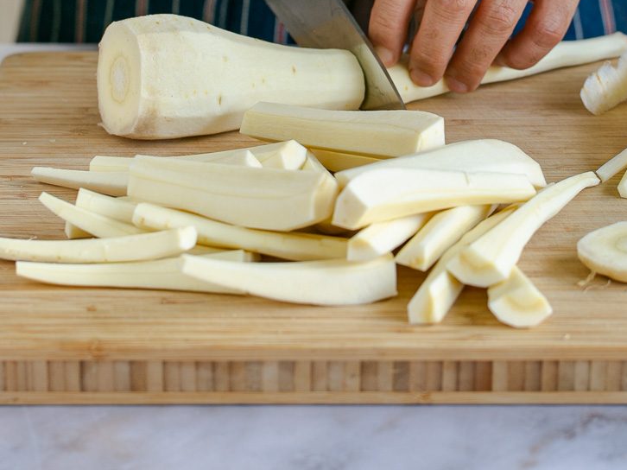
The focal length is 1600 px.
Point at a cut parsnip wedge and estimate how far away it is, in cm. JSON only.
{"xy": [208, 79], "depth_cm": 80.0}
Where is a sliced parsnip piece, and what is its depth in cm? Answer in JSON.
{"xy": [506, 73], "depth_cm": 87.6}
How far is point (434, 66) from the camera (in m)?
0.829
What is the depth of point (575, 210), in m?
0.725
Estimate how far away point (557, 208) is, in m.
0.705
